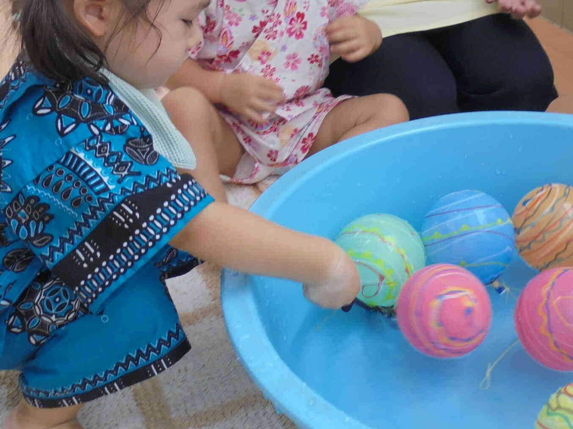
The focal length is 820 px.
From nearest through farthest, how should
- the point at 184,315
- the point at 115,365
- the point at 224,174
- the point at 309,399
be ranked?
1. the point at 309,399
2. the point at 115,365
3. the point at 184,315
4. the point at 224,174

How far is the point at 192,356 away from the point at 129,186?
0.34 meters

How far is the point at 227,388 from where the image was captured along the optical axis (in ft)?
3.09

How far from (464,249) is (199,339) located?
0.34 meters

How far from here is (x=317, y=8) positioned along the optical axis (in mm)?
1147

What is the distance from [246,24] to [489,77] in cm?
37

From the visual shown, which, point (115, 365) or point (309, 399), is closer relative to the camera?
point (309, 399)

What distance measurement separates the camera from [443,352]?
0.84 meters

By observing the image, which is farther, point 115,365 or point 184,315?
point 184,315

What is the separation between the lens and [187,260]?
2.99 ft

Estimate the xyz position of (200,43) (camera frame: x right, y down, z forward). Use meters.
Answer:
(-0.09, -0.19, 0.89)

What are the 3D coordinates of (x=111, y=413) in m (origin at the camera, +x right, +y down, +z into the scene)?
(-0.19, 0.21, 0.94)

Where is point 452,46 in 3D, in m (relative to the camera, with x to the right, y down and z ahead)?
(0.26, -0.26, 1.23)

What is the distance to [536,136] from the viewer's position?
1003mm

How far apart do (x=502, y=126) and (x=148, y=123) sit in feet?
1.46

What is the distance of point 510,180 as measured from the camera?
105 cm

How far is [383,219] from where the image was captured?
36.9 inches

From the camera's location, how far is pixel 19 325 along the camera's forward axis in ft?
2.67

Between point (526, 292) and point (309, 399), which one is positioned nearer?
point (309, 399)

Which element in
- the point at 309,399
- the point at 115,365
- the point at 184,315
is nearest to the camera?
the point at 309,399

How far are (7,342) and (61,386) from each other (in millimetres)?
66

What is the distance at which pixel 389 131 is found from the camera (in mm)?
993

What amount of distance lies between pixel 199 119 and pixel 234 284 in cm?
41
